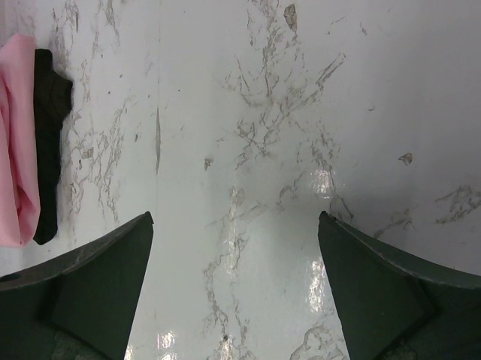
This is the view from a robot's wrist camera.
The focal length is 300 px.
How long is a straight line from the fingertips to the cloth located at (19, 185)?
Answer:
The gap is 11 inches.
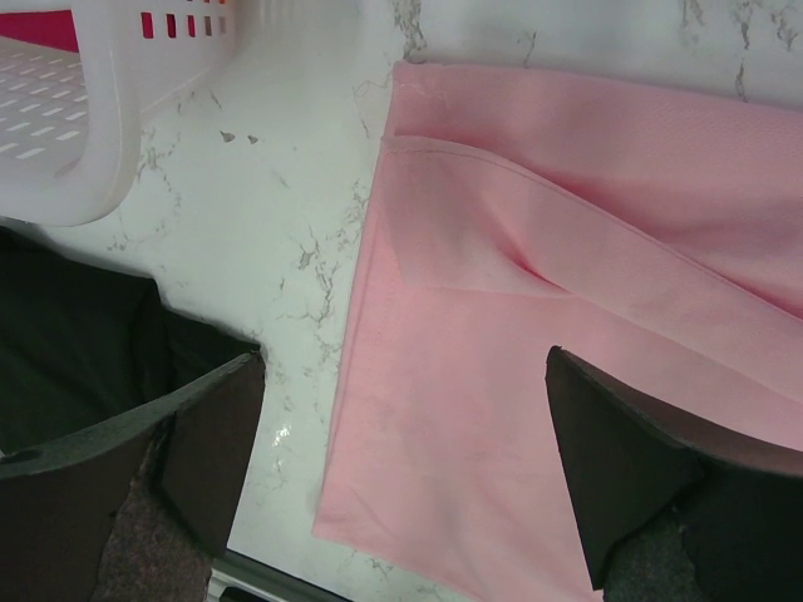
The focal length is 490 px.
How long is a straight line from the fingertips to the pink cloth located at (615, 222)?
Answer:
The gap is 4 inches.
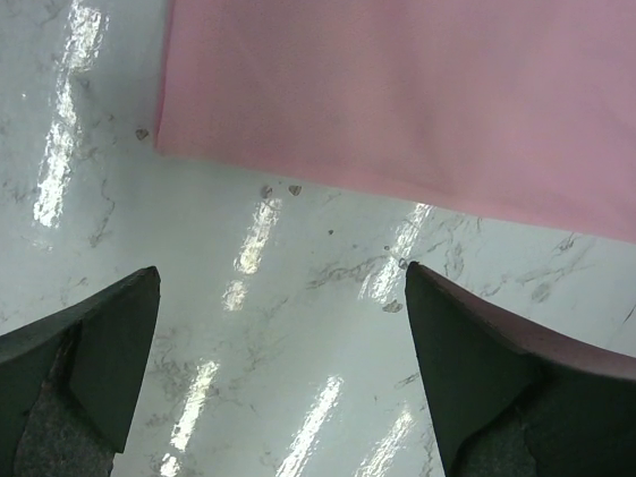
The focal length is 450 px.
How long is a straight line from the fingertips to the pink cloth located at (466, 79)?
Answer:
The gap is 5 inches.
